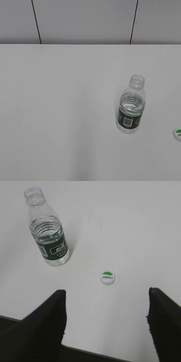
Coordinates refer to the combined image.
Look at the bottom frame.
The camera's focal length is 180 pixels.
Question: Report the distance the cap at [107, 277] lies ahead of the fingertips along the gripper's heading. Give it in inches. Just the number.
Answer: 9.7

